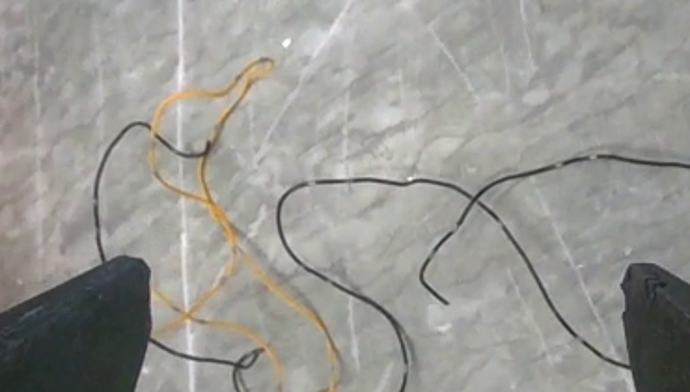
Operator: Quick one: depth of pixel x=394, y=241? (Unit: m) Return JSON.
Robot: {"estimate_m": 0.315}
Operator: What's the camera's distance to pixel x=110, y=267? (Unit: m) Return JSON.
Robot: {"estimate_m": 0.138}
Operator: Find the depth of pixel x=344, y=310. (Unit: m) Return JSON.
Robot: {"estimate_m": 0.326}
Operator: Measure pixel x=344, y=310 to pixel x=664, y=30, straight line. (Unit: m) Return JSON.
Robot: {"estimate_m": 0.161}
